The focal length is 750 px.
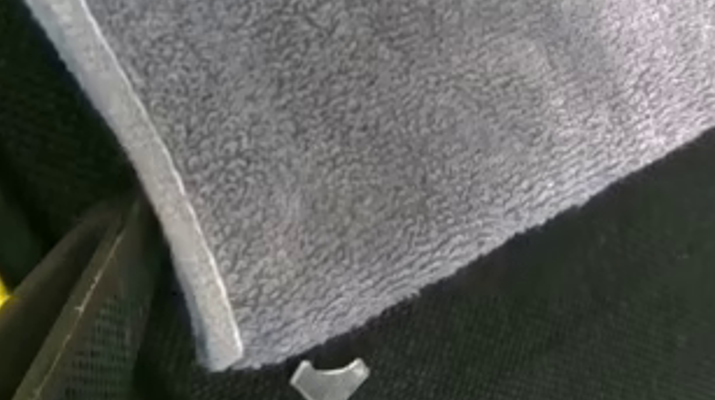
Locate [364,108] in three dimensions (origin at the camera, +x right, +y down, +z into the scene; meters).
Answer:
(0.001, -0.016, 0.132)

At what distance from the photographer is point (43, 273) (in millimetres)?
96

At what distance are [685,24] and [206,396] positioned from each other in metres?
0.128

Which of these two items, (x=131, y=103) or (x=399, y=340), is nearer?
(x=131, y=103)

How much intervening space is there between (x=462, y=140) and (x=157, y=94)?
0.058 m

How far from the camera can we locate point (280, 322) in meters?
0.127

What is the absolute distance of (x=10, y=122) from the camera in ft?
0.369

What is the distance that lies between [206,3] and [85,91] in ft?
0.075

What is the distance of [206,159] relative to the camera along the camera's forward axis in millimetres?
118

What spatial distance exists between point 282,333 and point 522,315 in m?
0.060

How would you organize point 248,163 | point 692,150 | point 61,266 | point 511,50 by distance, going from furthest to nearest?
point 692,150 > point 511,50 > point 248,163 > point 61,266

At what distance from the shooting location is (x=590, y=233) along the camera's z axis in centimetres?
16.9

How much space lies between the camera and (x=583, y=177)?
0.159m

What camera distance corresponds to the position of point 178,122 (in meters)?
0.116

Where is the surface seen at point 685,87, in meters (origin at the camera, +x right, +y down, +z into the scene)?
(0.073, -0.025, 0.168)

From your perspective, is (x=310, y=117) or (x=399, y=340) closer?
(x=310, y=117)

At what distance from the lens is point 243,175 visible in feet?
0.399

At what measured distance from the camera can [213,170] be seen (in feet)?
0.389

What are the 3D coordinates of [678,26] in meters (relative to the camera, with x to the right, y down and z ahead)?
(0.070, -0.037, 0.166)

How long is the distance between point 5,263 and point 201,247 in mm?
28

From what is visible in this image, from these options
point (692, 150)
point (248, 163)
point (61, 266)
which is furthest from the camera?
point (692, 150)

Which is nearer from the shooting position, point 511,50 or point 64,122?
point 64,122
